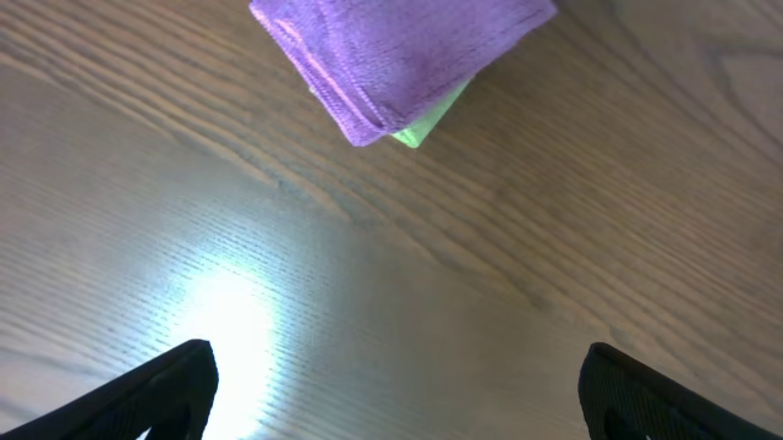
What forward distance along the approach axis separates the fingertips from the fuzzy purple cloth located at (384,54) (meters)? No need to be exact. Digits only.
0.17

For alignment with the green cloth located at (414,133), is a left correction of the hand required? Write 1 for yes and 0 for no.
0

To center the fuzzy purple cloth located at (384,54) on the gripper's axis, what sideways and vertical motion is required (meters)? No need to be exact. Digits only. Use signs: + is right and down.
-0.01, -0.06

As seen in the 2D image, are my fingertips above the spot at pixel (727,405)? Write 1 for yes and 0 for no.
1

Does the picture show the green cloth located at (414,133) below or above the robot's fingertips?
above

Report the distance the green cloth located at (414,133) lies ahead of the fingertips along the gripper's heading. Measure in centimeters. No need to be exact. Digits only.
19

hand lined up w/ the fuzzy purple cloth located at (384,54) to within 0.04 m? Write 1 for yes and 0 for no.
0

